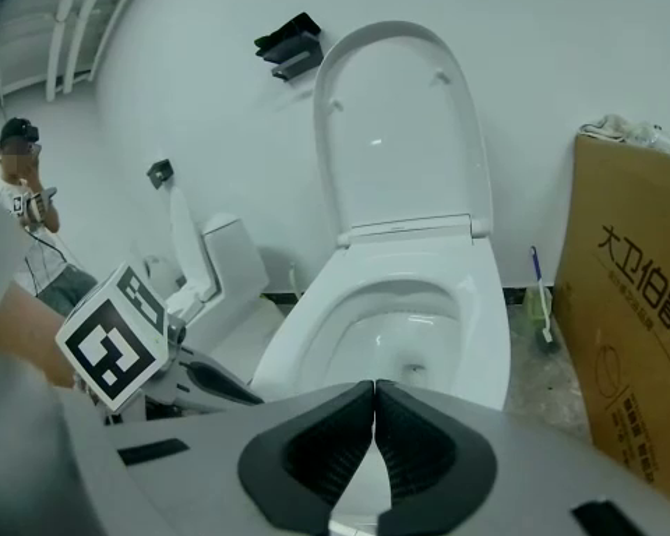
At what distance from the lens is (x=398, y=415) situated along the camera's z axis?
75 millimetres

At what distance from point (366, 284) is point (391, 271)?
0.056 metres

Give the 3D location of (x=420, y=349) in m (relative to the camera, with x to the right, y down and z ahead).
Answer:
(0.199, 0.197, 0.452)

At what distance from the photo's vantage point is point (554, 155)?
37.5 cm

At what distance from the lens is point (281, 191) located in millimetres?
885

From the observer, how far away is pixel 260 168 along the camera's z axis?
866 millimetres

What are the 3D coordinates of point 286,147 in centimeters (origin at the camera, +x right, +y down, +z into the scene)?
(-19.8, -46.2, 76.4)

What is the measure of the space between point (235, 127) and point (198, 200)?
544 millimetres

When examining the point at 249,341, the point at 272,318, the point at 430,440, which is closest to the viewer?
the point at 430,440

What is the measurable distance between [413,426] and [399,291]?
1.247 ft

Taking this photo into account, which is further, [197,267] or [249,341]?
[249,341]

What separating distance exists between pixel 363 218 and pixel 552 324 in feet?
2.601

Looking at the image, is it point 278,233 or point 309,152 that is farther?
point 278,233

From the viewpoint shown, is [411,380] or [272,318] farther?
[272,318]

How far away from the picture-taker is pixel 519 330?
56.8cm

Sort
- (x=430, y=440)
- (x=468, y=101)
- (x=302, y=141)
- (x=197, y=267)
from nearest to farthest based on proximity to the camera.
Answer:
(x=430, y=440) < (x=468, y=101) < (x=302, y=141) < (x=197, y=267)

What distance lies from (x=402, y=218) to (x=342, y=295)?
24.4 centimetres

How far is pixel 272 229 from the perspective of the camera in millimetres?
1022

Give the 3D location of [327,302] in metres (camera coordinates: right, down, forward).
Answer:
(-0.015, 0.064, 0.392)

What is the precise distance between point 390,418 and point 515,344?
0.779m

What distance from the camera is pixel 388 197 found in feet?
1.587

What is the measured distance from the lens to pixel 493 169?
0.498 m

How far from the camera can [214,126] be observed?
2.788 ft
